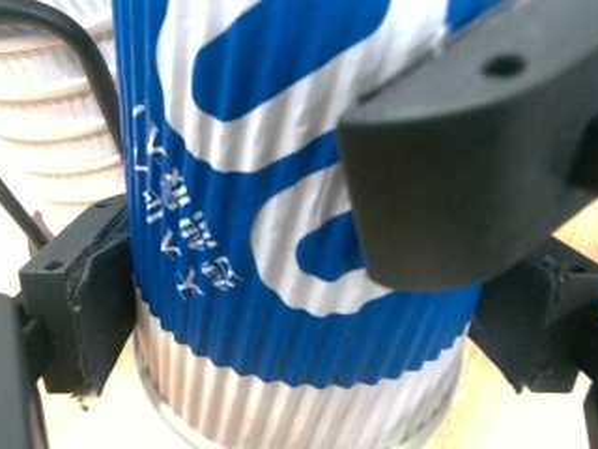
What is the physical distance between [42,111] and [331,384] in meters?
0.12

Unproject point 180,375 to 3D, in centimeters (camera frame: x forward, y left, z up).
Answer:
(7.1, 2.1, -2.7)

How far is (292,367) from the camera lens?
0.208 feet

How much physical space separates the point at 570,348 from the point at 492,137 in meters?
0.06

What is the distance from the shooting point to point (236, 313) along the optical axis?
0.196 feet

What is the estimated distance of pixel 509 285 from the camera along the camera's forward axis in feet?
0.26

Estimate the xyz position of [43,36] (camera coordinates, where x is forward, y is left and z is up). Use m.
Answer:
(0.106, 0.070, 0.052)

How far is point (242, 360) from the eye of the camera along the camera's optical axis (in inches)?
2.51

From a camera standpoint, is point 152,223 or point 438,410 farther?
point 438,410

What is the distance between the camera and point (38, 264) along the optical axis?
2.61 inches

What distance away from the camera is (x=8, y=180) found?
0.16 metres

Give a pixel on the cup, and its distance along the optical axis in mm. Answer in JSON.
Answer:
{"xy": [275, 232], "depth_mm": 53}

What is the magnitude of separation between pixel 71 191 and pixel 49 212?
23 mm

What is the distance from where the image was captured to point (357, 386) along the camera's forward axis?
2.60 inches

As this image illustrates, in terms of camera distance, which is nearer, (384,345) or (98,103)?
(384,345)

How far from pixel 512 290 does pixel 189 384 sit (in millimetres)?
62

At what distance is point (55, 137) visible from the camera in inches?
5.03

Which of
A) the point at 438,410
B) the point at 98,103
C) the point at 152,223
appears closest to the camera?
the point at 152,223
